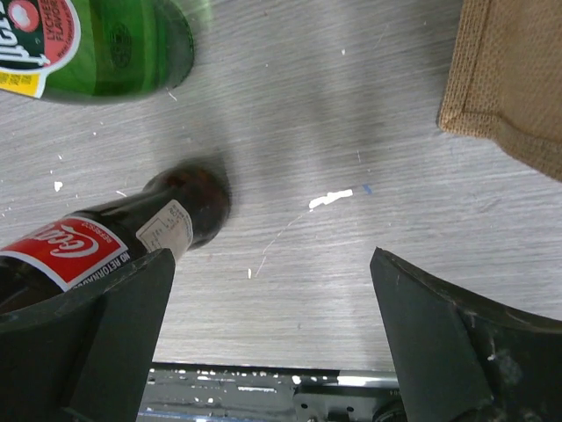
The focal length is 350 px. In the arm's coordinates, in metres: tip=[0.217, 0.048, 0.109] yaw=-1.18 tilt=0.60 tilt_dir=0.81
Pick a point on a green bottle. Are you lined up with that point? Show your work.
Green bottle: at (68, 50)
Where the gripper would land if it went straight down: (311, 195)
Error right in the picture ≈ -0.082 m
Error up in the picture ≈ 0.084 m
Picture right, in the arm's axes = (cos(yaw), sin(yaw)) = (cos(-1.18), sin(-1.18)) = (0.381, -0.925)
Picture up, in the arm's axes = (-sin(yaw), cos(yaw)) = (0.925, 0.381)
Move = error right × picture right + error up × picture up = -0.082 × (0.381, -0.925) + 0.084 × (0.925, 0.381) = (0.046, 0.108) m
Target = tip + move = (0.217, 0.048) + (0.046, 0.108) = (0.263, 0.156) m
Length of the move = √(0.046² + 0.108²) = 0.117 m
Lined up (within 0.02 m)? 0.117 ≥ 0.02, so no
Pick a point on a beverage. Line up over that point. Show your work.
Beverage: at (180, 210)
Where the gripper would land if it went straight down: (311, 195)
Error right in the picture ≈ -0.070 m
Error up in the picture ≈ 0.001 m
Picture right, in the arm's axes = (cos(yaw), sin(yaw)) = (cos(-1.18), sin(-1.18)) = (0.381, -0.925)
Picture up, in the arm's axes = (-sin(yaw), cos(yaw)) = (0.925, 0.381)
Move = error right × picture right + error up × picture up = -0.070 × (0.381, -0.925) + 0.001 × (0.925, 0.381) = (-0.026, 0.065) m
Target = tip + move = (0.217, 0.048) + (-0.026, 0.065) = (0.191, 0.113) m
Length of the move = √((-0.026)² + 0.065²) = 0.070 m
Lined up before moving (within 0.02 m)? 0.070 ≥ 0.02, so no
